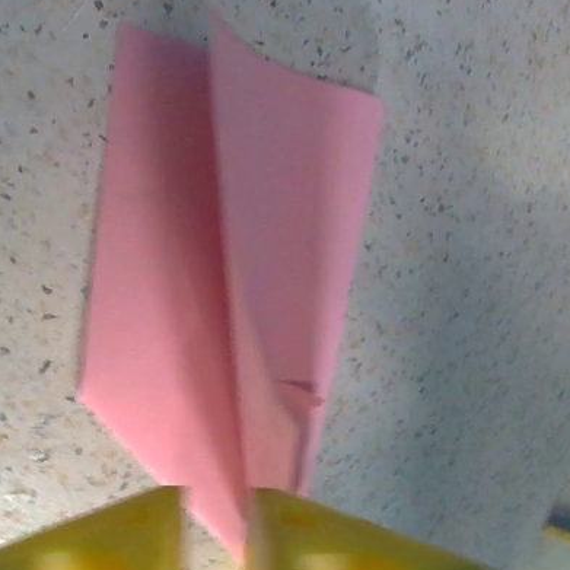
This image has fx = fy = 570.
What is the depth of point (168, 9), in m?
0.16
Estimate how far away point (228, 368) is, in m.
0.19
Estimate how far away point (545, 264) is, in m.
0.27
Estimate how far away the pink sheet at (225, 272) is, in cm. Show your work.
Physical size ≈ 15.3 cm
Endpoints: (197, 516), (252, 53)
Size in pixels = √((252 − 197)² + (516 − 53)²) = 466 px
Depth = focal length × physical size ÷ size in pixels = 570 × 15.3 ÷ 466 = 18.7 cm
